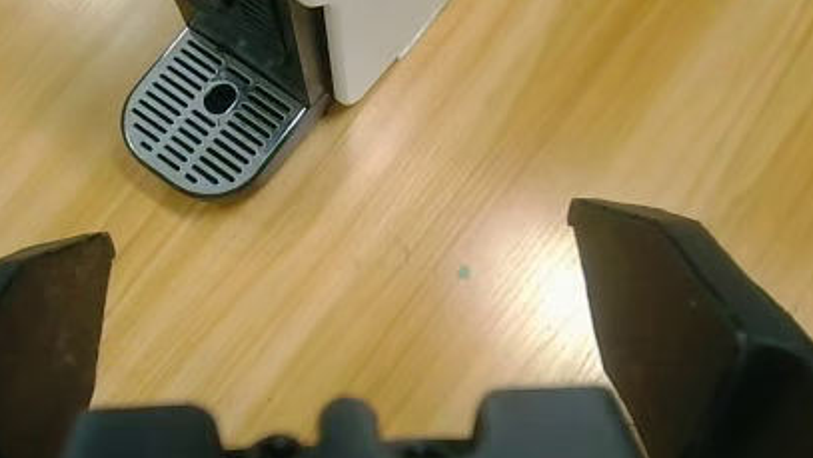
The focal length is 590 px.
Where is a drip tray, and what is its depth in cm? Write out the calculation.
Location: (208, 123)
Endpoints: (144, 78), (270, 166)
Apparent span = √((270 − 144)² + (166 − 78)²) = 154 px
Physical span ≈ 8.5 cm
Distance from the camera = focal length × physical span / apparent span = 590 × 8.5 / 154 = 32.6 cm
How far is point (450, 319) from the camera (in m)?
0.310
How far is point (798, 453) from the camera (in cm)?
7.1
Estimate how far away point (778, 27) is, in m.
0.336
